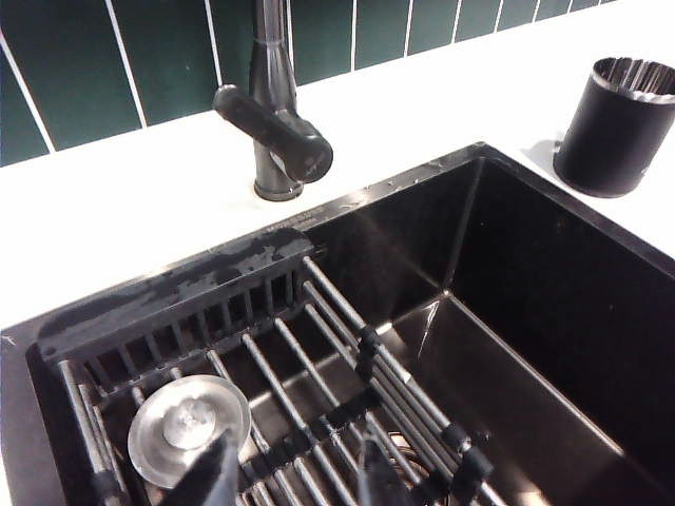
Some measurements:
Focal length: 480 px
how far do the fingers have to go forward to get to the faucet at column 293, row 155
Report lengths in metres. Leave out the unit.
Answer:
0.293
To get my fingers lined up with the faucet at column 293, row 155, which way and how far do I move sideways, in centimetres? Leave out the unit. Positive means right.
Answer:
-3.4
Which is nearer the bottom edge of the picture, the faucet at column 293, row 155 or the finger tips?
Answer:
the finger tips
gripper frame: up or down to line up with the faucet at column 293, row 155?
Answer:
down
